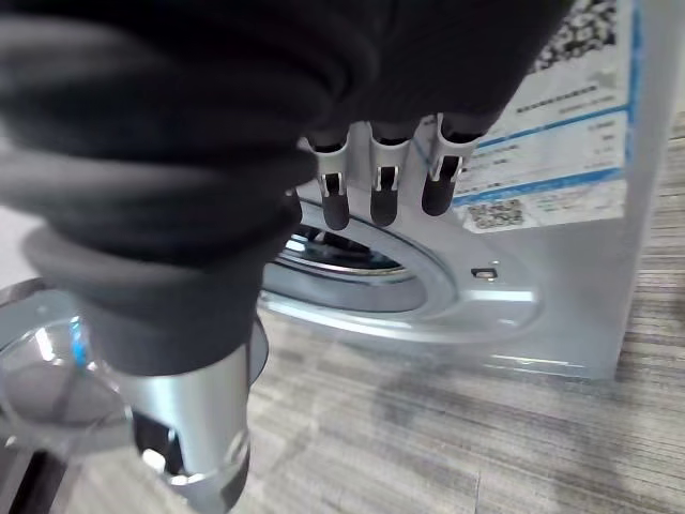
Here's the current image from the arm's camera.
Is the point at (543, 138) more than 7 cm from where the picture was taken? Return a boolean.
True
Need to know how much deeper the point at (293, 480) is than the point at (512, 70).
The point at (293, 480) is 59.4 cm farther back.
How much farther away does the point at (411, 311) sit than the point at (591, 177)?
Close to 26.2 cm.
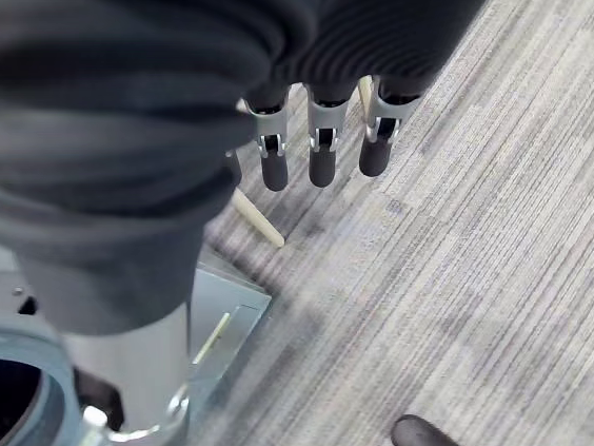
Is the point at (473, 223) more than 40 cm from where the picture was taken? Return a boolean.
True
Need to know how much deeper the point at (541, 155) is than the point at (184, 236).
The point at (541, 155) is 54.4 cm farther back.
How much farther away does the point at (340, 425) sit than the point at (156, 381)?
Close to 46.0 cm.
